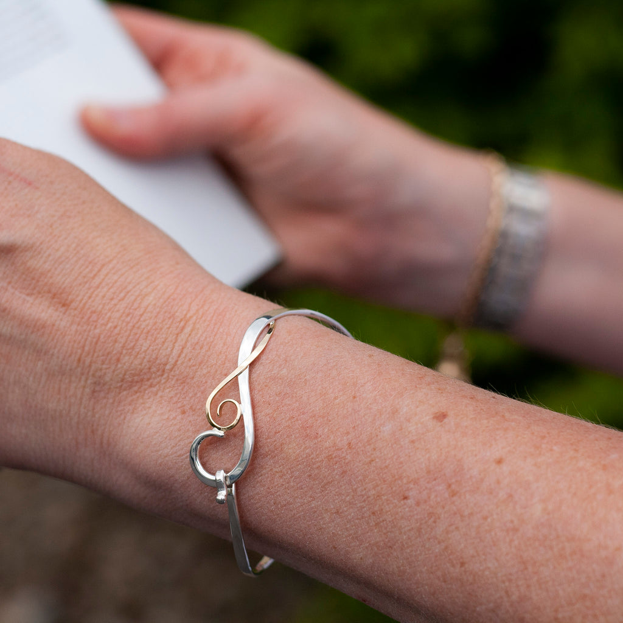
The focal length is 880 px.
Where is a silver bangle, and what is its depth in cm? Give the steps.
Pixel: (246, 415)
Opposite edges: (238, 567), (268, 313)
Span in the image = sqrt((268 - 238)**2 + (567 - 313)**2) = 256 px
Actual span ~ 6.0 cm
Distance from the camera = focal length * actual span / span in the image = 880 * 6.0 / 256 = 20.6 cm
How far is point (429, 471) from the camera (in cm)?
19.5
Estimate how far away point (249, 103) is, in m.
0.301
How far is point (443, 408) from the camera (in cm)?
20.0
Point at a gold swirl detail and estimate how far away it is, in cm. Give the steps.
Pixel: (230, 379)
Opposite edges: (212, 424), (273, 320)
Span in the image = sqrt((273 - 212)**2 + (424 - 320)**2) = 121 px
Actual span ~ 2.8 cm
Distance from the camera = focal length * actual span / span in the image = 880 * 2.8 / 121 = 20.4 cm
